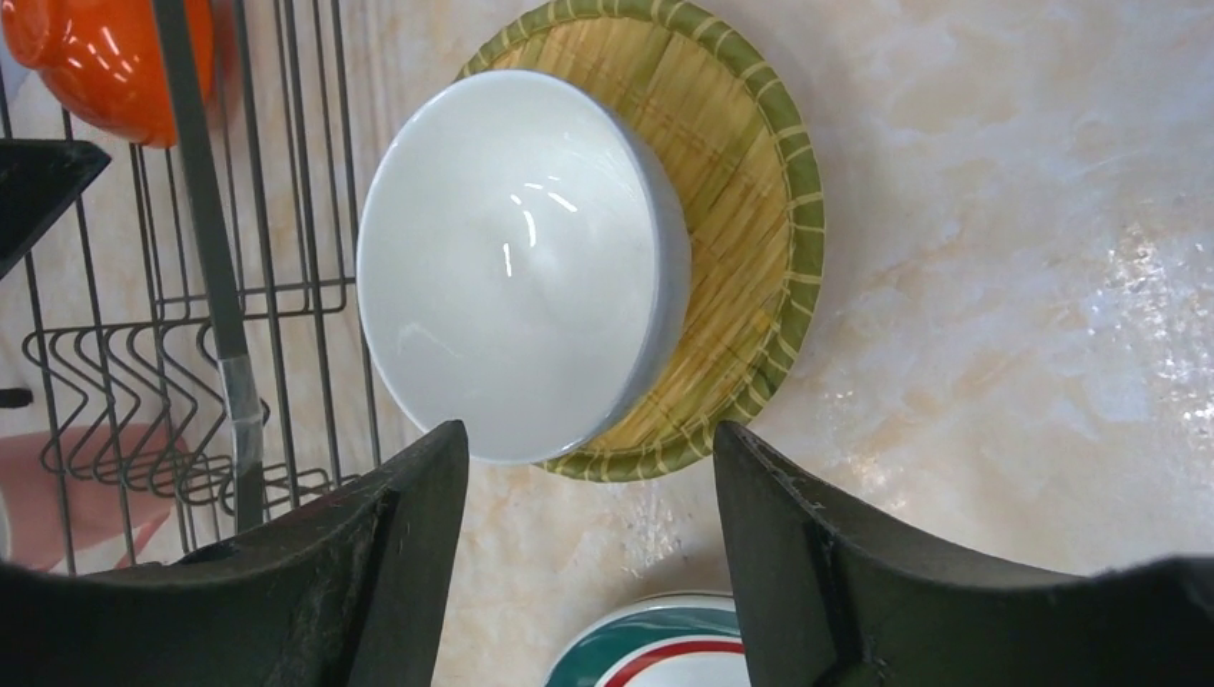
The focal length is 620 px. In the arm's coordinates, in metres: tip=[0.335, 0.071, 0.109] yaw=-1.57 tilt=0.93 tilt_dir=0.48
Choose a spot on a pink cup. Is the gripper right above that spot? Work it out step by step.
Pink cup: at (32, 525)
Where the gripper would land: (712, 392)
Offset right in the picture ≈ -0.384 m
Offset up in the picture ≈ -0.101 m
Picture right, in the arm's axes = (cos(yaw), sin(yaw)) = (cos(-1.57), sin(-1.57)) = (0.001, -1.000)
Picture up, in the arm's axes = (-sin(yaw), cos(yaw)) = (1.000, 0.001)
Move = offset right × picture right + offset up × picture up = -0.384 × (0.001, -1.000) + (-0.101) × (1.000, 0.001) = (-0.101, 0.384) m
New position = tip + move = (0.335, 0.071) + (-0.101, 0.384) = (0.234, 0.455) m
Length of the move = √((-0.101)² + 0.384²) = 0.397 m
Lined up (within 0.02 m)? 0.397 ≥ 0.02, so no
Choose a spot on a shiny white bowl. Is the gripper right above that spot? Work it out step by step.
Shiny white bowl: at (524, 249)
Where the gripper would land: (712, 392)
Offset right in the picture ≈ -0.065 m
Offset up in the picture ≈ 0.050 m
Picture right, in the arm's axes = (cos(yaw), sin(yaw)) = (cos(-1.57), sin(-1.57)) = (0.001, -1.000)
Picture up, in the arm's axes = (-sin(yaw), cos(yaw)) = (1.000, 0.001)
Move = offset right × picture right + offset up × picture up = -0.065 × (0.001, -1.000) + 0.050 × (1.000, 0.001) = (0.050, 0.065) m
New position = tip + move = (0.335, 0.071) + (0.050, 0.065) = (0.385, 0.136) m
Length of the move = √(0.050² + 0.065²) = 0.082 m
Lined up (within 0.02 m)? 0.082 ≥ 0.02, so no
